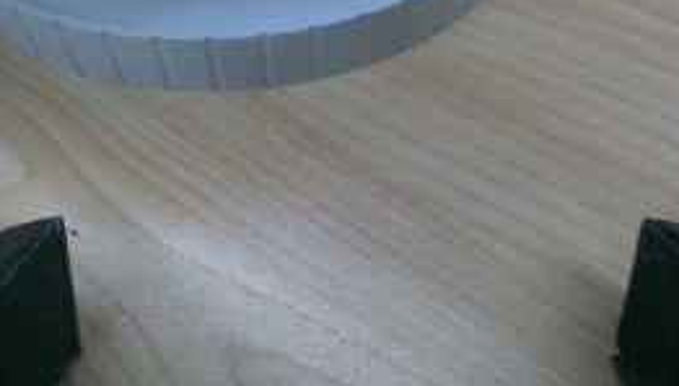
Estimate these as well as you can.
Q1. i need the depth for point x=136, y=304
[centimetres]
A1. 9.6

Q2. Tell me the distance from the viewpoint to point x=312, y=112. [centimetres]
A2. 11.7

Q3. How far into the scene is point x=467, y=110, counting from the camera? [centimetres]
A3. 11.9

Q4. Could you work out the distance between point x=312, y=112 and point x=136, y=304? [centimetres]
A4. 5.1

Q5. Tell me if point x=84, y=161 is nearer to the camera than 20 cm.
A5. Yep.

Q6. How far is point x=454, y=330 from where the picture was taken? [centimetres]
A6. 9.8

